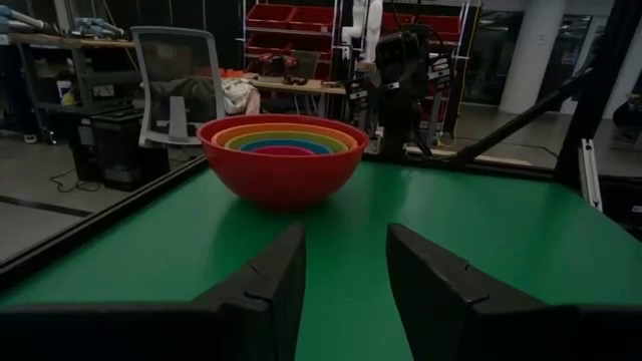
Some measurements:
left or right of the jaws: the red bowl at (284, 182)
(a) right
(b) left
b

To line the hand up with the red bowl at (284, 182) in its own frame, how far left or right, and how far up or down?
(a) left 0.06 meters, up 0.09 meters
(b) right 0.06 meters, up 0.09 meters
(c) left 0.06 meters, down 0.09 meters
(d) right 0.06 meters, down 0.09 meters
c

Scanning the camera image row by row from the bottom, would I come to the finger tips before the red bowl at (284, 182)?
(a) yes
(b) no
a

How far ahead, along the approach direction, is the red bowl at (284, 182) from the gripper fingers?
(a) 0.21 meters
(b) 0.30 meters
b

